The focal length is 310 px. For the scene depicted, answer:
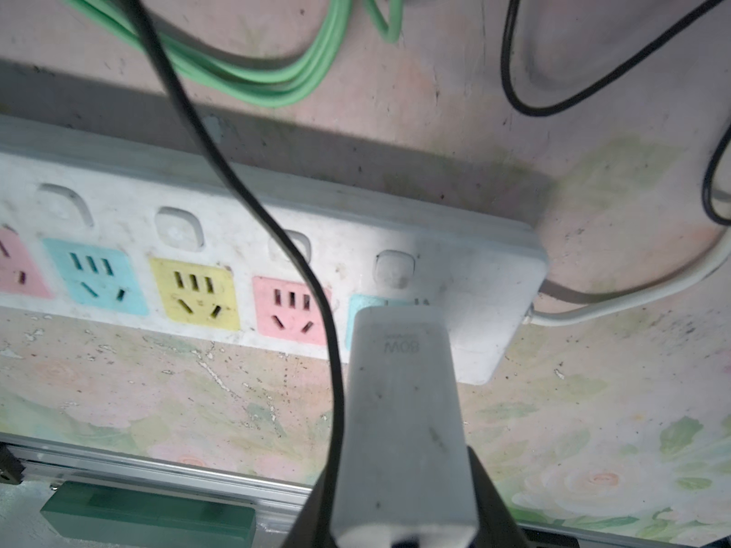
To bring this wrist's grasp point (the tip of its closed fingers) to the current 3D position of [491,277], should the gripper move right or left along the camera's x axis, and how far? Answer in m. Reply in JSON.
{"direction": "right", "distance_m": 0.042}

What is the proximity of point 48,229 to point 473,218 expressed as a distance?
0.553ft

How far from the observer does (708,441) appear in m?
0.21

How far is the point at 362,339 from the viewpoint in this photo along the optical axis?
0.300 feet

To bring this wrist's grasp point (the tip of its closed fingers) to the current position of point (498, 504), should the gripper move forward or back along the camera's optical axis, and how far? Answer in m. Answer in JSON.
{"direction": "back", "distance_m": 0.025}

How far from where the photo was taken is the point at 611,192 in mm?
125

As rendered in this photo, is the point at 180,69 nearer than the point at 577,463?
Yes

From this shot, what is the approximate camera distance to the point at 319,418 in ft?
0.81

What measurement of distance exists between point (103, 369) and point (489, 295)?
0.885ft

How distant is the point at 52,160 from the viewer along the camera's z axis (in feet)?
0.40

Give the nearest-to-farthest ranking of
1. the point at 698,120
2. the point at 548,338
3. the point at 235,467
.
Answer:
1. the point at 698,120
2. the point at 548,338
3. the point at 235,467

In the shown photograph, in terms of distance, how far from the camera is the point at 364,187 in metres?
0.14

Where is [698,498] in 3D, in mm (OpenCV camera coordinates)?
(323, 203, 255)

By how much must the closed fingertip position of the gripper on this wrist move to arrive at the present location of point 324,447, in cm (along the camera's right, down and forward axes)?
(-4.3, 8.7, 17.7)

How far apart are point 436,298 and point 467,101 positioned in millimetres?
73

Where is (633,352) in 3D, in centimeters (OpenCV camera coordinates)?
(16.5, 4.5, 17.0)

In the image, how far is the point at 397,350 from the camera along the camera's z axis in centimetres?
8.7

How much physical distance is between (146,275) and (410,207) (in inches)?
4.56

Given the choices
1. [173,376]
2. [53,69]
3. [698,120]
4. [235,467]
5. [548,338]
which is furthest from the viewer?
[235,467]

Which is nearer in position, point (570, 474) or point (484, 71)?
point (484, 71)

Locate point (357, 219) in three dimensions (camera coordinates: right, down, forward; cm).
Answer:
(-0.2, -1.9, 11.6)

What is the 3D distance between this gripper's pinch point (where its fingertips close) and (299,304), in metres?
0.07

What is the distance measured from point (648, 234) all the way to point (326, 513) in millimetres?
169

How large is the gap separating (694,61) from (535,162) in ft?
0.19

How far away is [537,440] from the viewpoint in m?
0.23

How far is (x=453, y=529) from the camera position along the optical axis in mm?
58

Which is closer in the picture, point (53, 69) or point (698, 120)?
point (698, 120)
